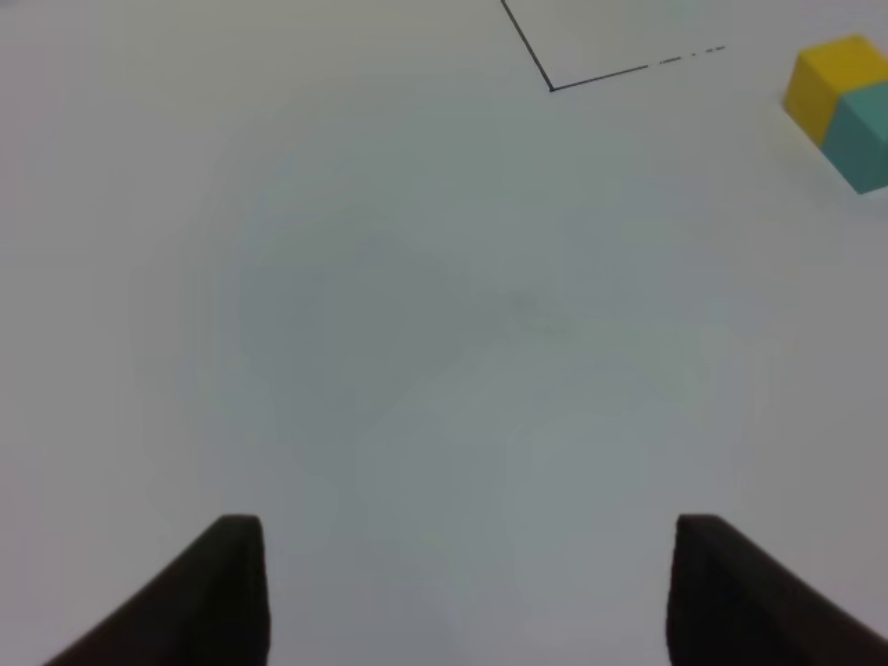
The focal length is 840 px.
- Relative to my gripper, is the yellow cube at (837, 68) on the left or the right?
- Right.
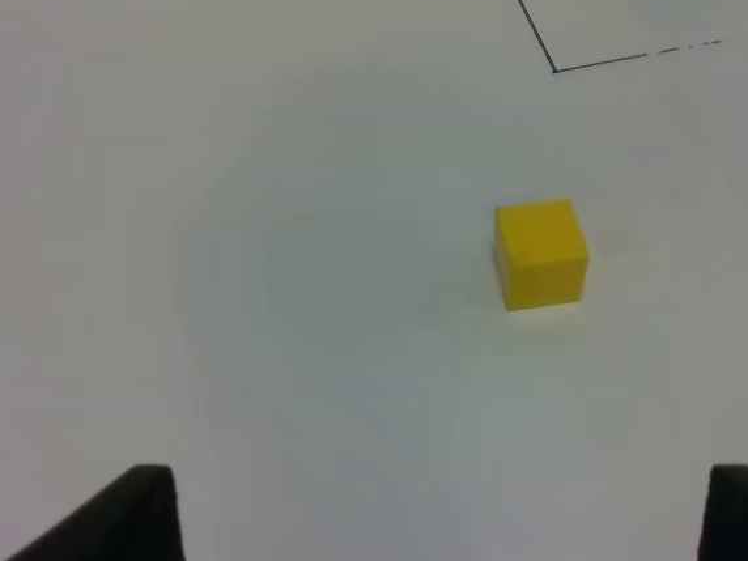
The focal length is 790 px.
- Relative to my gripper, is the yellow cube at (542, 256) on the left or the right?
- Right.
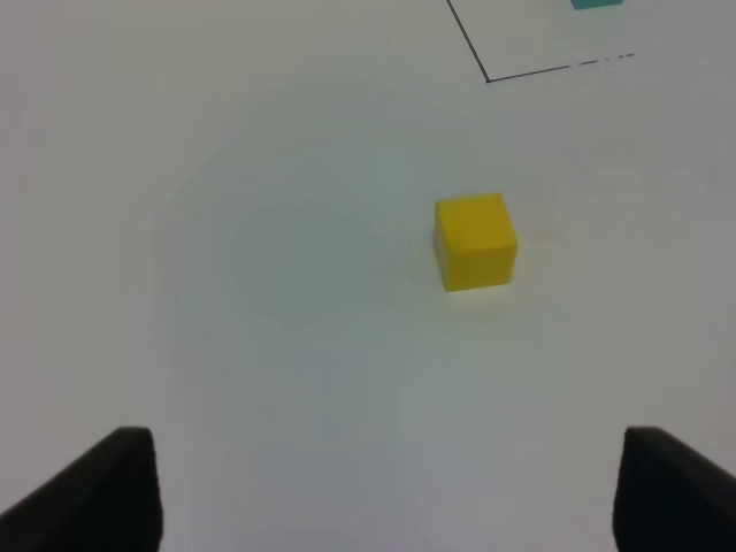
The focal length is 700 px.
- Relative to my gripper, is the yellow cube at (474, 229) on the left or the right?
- Right.
